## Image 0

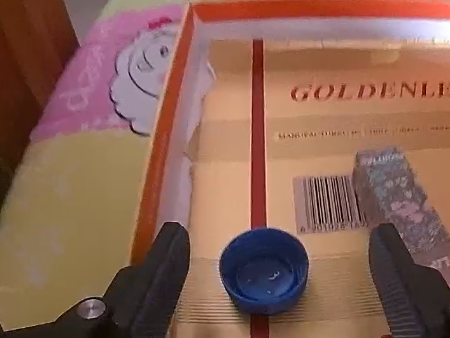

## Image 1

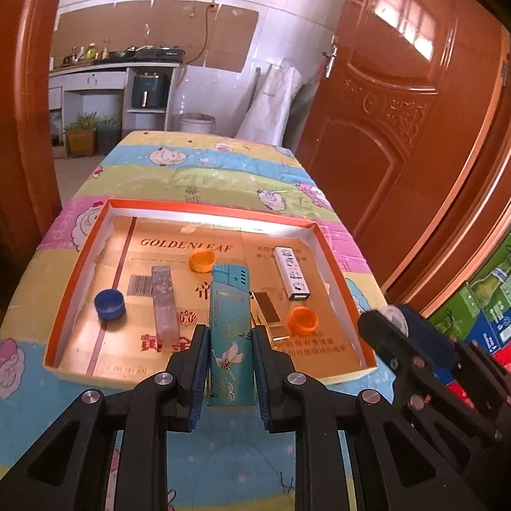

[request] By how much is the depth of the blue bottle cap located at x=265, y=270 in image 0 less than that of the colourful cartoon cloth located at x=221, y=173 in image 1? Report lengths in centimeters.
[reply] 32
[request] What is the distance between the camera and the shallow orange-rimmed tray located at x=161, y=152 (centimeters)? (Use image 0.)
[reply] 15
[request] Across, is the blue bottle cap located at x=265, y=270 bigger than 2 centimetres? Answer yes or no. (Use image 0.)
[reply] Yes
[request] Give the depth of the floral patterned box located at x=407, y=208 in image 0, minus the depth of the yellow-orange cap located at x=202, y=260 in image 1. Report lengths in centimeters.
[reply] -14
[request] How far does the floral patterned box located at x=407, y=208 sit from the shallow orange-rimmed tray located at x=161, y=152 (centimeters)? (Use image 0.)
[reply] 10
